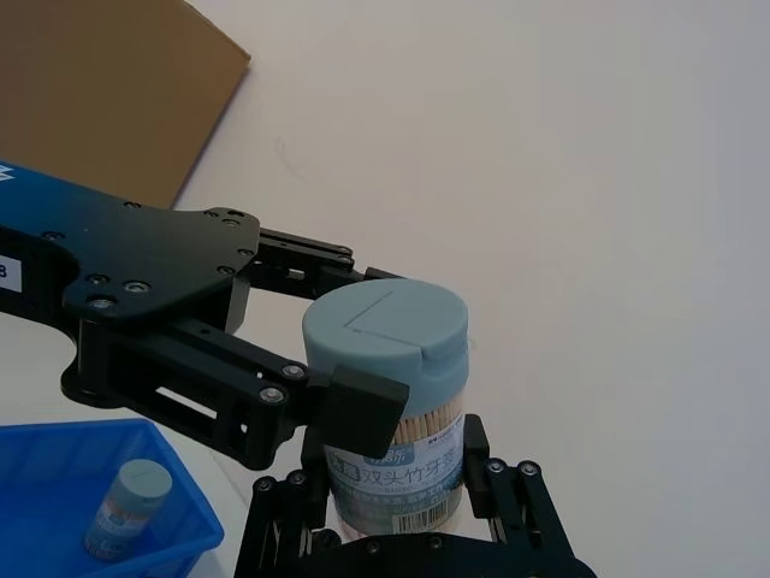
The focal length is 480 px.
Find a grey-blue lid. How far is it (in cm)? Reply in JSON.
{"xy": [400, 330], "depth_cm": 11.5}
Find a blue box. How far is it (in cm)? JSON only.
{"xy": [60, 469], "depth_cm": 47.7}
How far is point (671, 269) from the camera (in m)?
0.402
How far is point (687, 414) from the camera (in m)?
0.380
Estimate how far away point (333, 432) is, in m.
0.105
